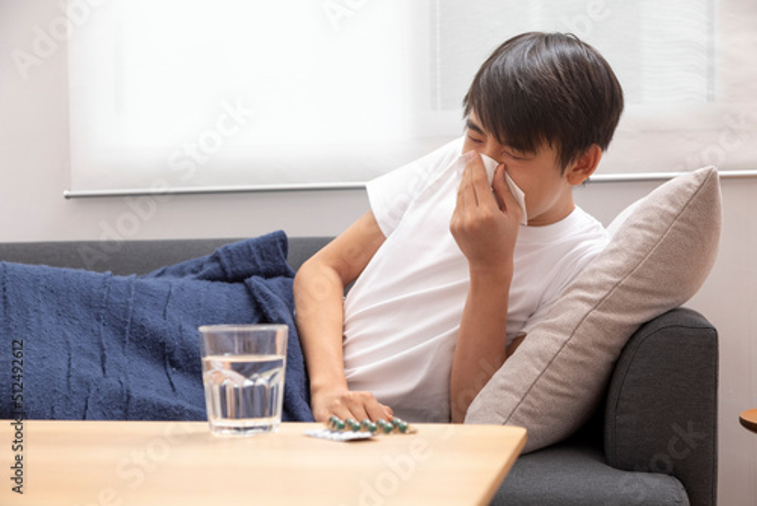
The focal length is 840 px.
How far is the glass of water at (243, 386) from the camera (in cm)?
65.5
